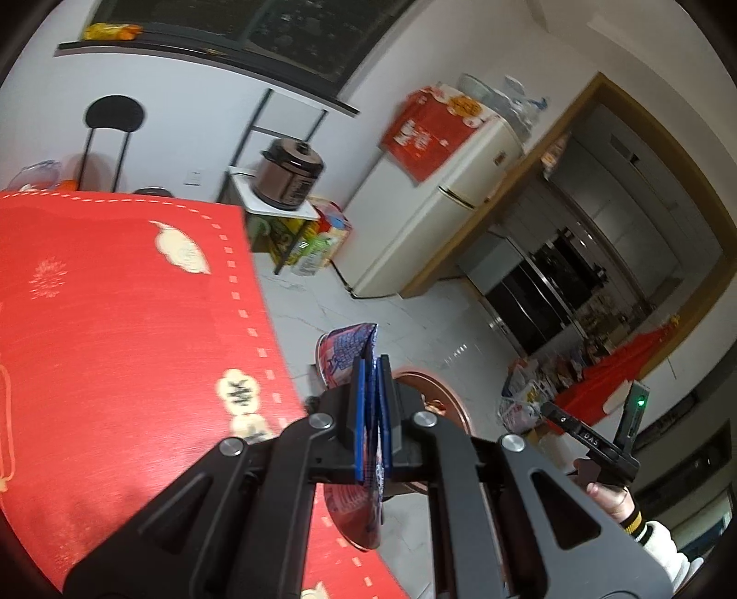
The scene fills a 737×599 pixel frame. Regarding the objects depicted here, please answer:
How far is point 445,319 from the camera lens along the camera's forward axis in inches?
93.33

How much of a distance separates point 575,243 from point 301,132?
3.151 metres

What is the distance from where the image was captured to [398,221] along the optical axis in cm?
151.4

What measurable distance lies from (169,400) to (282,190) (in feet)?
3.361

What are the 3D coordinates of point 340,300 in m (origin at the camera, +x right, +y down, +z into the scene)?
(-0.170, 0.024, 1.713)

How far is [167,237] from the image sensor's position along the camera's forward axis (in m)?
0.354

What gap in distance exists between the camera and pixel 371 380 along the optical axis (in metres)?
0.100

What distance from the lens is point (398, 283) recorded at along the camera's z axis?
196.1 cm

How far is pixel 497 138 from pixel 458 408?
49.38 inches

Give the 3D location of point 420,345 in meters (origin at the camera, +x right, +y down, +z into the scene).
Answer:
(0.351, 0.339, 1.897)

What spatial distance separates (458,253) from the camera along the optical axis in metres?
1.994

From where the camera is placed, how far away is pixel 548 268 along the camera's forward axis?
292.4 centimetres

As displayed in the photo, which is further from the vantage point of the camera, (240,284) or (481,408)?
(481,408)

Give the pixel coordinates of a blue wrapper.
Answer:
[350, 350]

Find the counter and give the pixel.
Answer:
(115, 322)

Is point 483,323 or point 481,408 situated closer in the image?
point 481,408

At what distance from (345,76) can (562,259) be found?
302.2 centimetres

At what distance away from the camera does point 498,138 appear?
1.142 meters

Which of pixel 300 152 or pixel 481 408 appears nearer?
pixel 300 152
